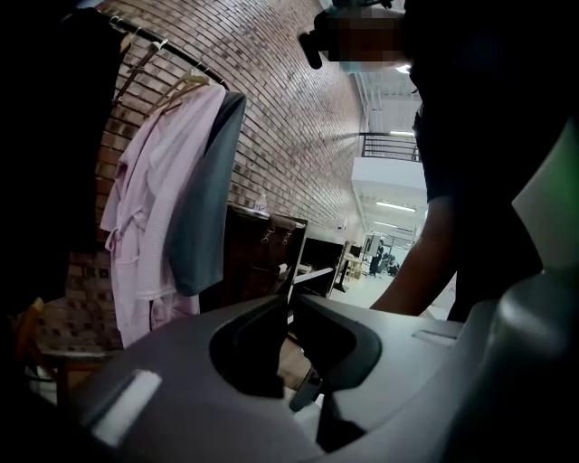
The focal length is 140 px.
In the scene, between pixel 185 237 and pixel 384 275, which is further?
pixel 384 275

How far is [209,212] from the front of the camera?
25.7 cm

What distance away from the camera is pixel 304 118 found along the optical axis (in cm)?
111.8

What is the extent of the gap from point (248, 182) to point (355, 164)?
9.914 ft

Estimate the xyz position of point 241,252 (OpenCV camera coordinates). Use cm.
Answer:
(-15.7, 7.3, 43.2)

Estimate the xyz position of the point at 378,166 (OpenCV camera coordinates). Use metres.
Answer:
(2.013, -1.436, 2.581)

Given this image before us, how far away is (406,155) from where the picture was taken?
2.42 m

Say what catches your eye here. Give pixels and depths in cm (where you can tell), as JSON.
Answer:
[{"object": "brick wall", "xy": [289, 109], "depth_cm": 93.8}, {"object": "grey garment", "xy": [204, 200], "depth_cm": 24.0}, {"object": "pink robe", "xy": [146, 227]}]

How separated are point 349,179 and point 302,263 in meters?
2.67

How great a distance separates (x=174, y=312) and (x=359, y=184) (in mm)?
3749

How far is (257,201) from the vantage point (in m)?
0.88

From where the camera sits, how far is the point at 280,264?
565mm

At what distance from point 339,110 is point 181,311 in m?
2.87

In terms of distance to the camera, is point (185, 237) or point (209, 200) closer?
point (185, 237)

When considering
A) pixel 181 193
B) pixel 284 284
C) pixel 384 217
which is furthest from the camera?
pixel 384 217

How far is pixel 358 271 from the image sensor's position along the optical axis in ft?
13.62

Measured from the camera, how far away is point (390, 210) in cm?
388.6

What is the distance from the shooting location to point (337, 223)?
279.4 centimetres
